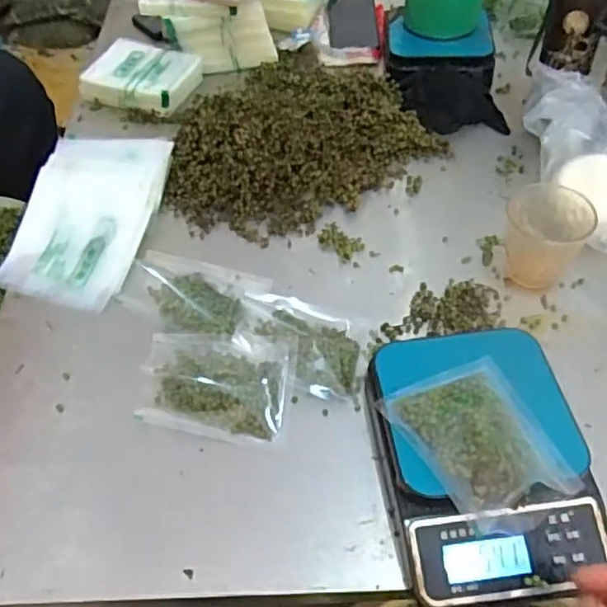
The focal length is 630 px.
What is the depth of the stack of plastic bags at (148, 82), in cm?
90.5
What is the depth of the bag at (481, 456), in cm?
47.3
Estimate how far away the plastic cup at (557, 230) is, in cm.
65.1
